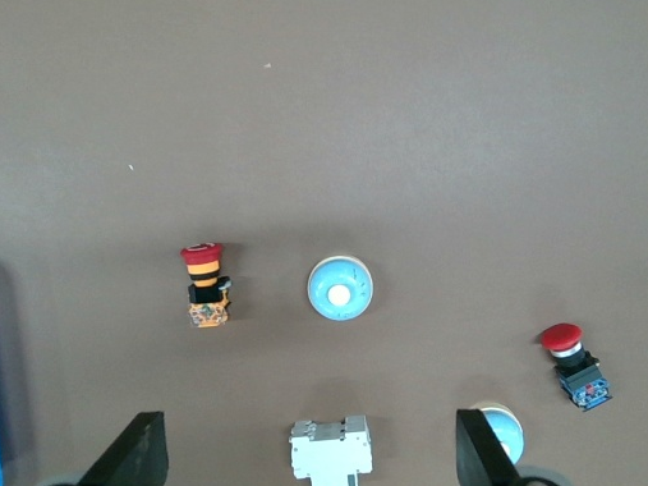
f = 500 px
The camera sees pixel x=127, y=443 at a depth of 0.130 metres.
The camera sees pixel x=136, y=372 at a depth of 0.517 metres.
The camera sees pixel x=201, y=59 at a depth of 0.474 metres.
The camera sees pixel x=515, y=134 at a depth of 0.463 metres.
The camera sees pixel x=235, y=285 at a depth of 0.501 metres.
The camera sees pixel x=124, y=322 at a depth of 0.511 metres.
